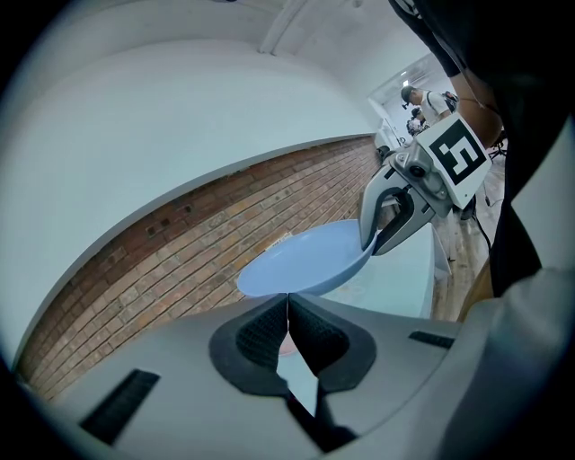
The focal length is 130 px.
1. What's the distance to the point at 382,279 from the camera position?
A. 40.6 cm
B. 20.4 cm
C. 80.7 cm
A
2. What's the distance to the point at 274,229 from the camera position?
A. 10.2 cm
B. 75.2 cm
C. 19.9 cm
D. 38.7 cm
B
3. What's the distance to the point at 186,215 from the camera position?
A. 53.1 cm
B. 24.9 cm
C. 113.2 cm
A
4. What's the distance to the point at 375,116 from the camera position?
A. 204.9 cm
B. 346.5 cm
A
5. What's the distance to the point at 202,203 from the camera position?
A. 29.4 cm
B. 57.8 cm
B
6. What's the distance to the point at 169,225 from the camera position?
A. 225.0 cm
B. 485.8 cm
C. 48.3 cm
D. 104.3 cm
C
